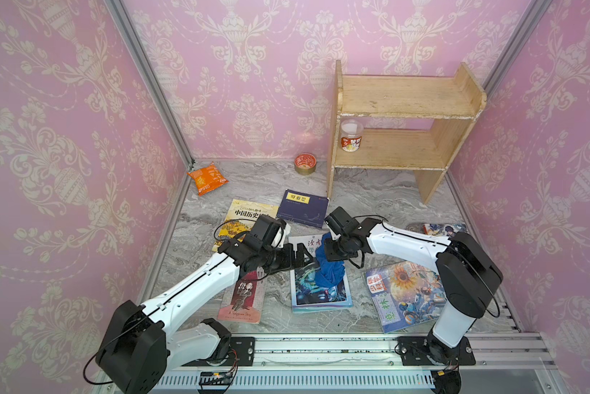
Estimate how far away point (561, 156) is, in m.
0.72
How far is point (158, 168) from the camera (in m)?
1.03
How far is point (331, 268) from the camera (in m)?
0.82
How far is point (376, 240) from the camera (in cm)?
61.2
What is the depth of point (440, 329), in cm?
62.2
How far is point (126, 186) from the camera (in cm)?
84.7
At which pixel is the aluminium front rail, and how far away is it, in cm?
(329, 364), 72.9 cm
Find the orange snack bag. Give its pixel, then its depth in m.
(207, 179), 1.117 m
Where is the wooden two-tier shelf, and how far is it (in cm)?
(453, 103), 79.1 cm
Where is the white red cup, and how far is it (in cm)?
(352, 131), 94.5 cm
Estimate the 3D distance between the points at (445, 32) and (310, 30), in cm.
42.8
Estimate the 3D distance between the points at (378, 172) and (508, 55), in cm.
59.1
